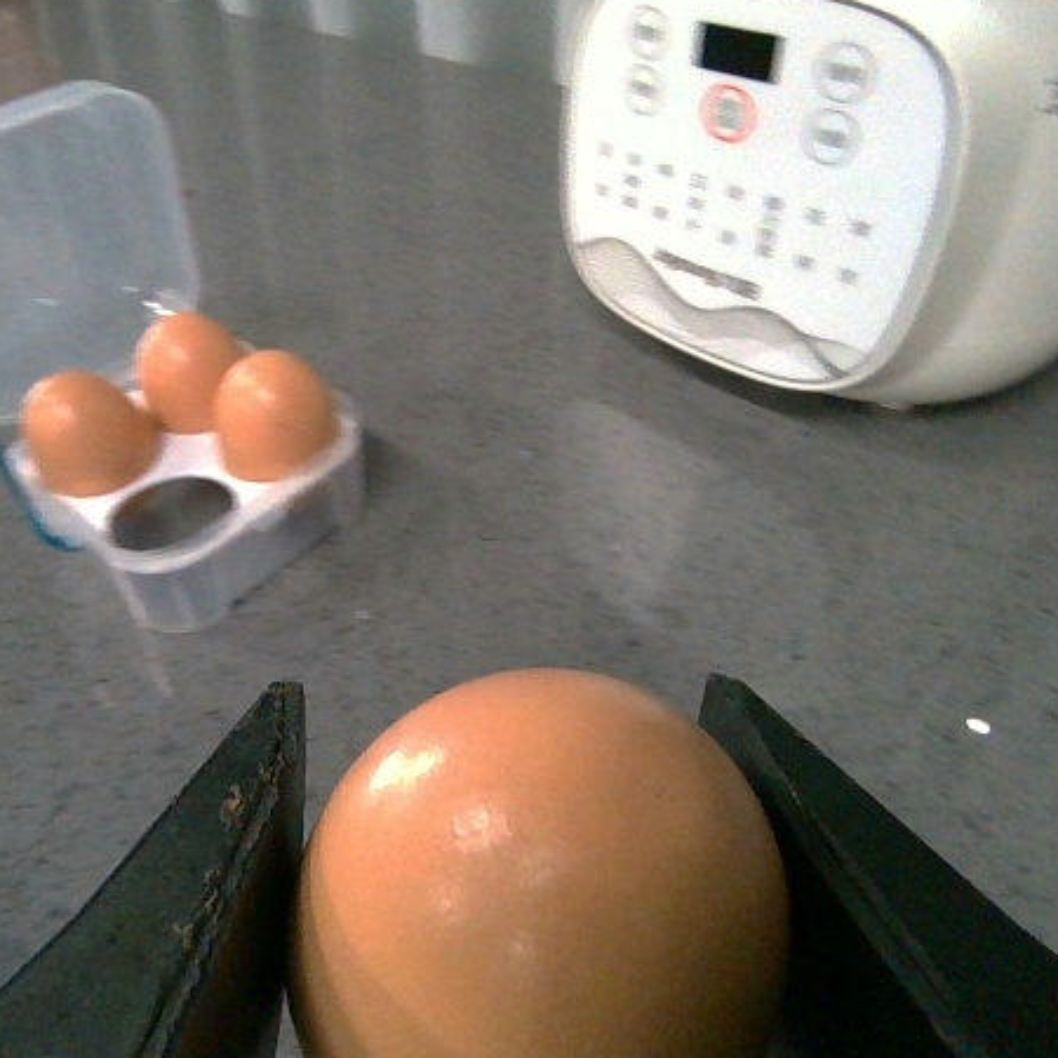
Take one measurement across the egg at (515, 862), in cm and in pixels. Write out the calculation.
Actual size ≈ 3.9 cm
Edge pixels: (304, 862), (779, 862)
Apparent size = 779 - 304 = 475 px
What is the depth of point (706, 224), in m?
0.332
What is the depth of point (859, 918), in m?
0.066
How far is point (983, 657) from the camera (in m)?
0.269
